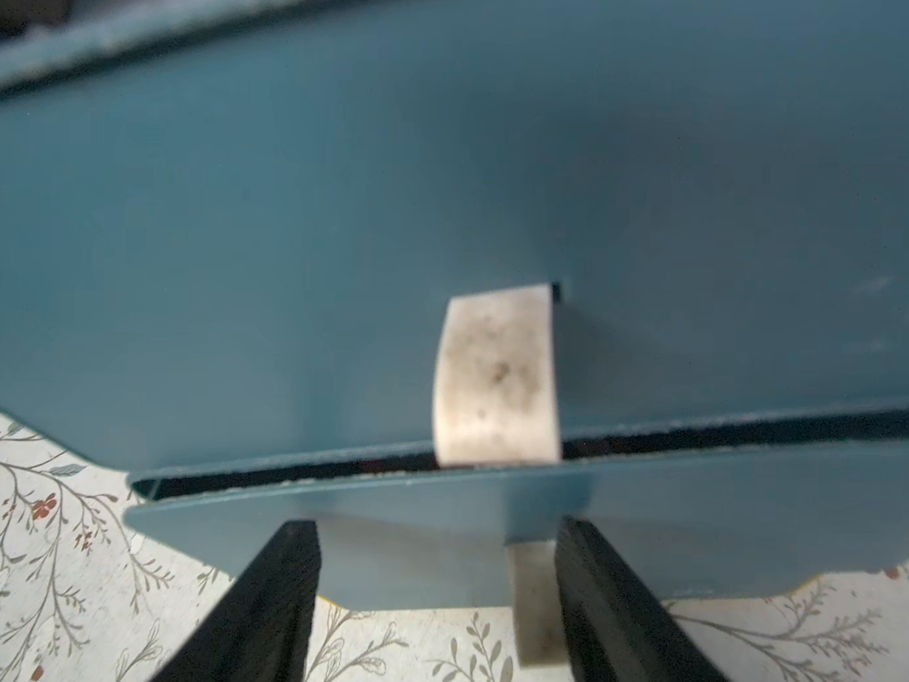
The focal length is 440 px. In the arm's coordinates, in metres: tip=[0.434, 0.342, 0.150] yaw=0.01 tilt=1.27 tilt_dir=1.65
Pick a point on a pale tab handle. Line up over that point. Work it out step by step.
Pale tab handle: pixel (495, 400)
Where the gripper would land: (504, 664)
Gap right in the image ≈ 0.019 m (measured in the arm's xy plane; from this camera angle, the point appears left of the landing spot)
Gap up in the image ≈ -0.006 m (measured in the arm's xy plane; from this camera angle, the point appears above the landing spot)
Image right, in the arm's axes = (cos(yaw), sin(yaw)) = (cos(0.01), sin(0.01)) = (1.000, 0.010)
Image up, in the arm's axes = (-sin(yaw), cos(yaw)) = (-0.010, 1.000)
Move = gap right × image right + gap up × image up = 0.019 × (1.000, 0.010) + (-0.006) × (-0.010, 1.000) = (0.019, -0.006) m
Target = tip + move = (0.434, 0.342) + (0.019, -0.006) = (0.453, 0.336) m
Length of the move = √(0.019² + (-0.006)²) = 0.01992 m
Lined up before moving (within 0.02 m)? 0.01992 < 0.02, so yes
